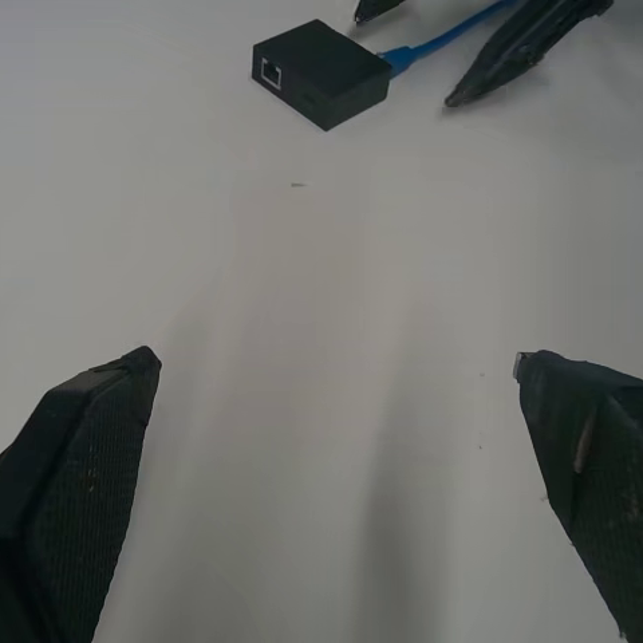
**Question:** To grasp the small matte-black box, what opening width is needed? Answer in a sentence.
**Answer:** My estimate is 5.8 cm.

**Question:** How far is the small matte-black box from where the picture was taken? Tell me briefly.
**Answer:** Looks like 24.6 cm.

